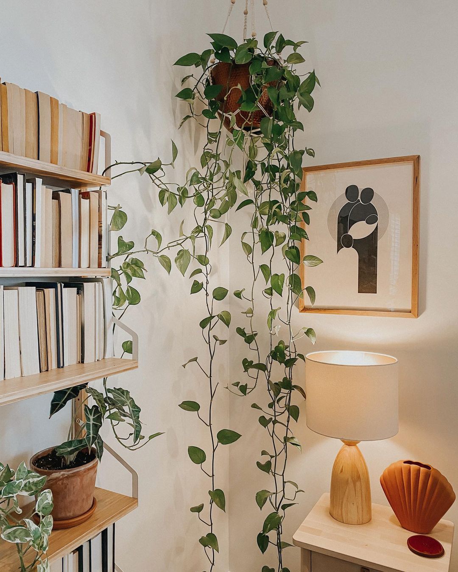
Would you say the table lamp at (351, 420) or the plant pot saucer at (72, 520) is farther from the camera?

Looks like the table lamp.

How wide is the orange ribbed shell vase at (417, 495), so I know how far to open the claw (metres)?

Around 0.18m across.

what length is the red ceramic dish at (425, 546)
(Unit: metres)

Somewhere around 0.09m.

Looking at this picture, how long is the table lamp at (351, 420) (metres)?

around 0.43m

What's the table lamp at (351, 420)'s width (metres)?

I'd say 0.22m.

